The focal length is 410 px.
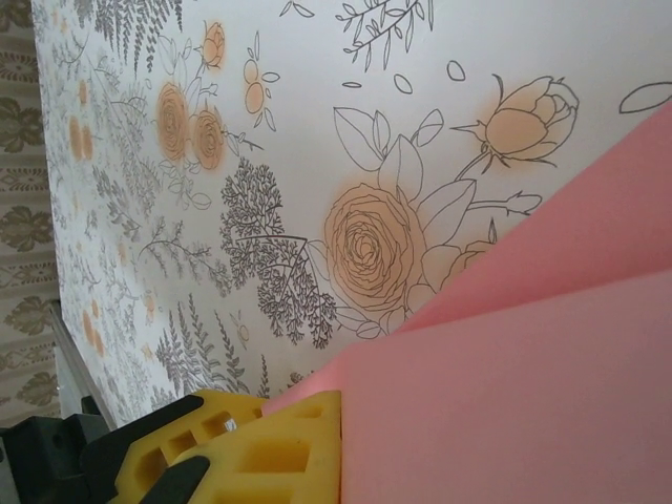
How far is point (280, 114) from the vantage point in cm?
14.7

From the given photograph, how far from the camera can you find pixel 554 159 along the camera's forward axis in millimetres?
84

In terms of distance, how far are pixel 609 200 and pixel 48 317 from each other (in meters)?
0.771

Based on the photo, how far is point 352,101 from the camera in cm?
12.2

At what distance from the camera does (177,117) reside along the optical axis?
20.8cm

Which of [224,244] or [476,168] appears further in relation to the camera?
[224,244]

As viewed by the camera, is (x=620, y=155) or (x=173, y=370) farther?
(x=173, y=370)

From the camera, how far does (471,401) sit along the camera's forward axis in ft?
0.207

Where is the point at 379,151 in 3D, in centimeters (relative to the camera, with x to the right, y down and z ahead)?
(1.2, -2.8, 11.7)

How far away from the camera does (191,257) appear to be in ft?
0.722

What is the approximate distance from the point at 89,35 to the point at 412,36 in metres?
0.298

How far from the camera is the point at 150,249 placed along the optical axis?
265mm

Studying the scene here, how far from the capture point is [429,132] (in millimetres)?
104

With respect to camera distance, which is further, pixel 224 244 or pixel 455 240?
pixel 224 244

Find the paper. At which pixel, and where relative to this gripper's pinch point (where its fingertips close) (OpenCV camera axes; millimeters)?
(525, 378), offset (26, -17, -33)

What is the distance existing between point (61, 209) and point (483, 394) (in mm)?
526

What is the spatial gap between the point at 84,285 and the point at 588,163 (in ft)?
1.545

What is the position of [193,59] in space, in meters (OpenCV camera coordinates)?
(-0.067, -0.089, 0.188)
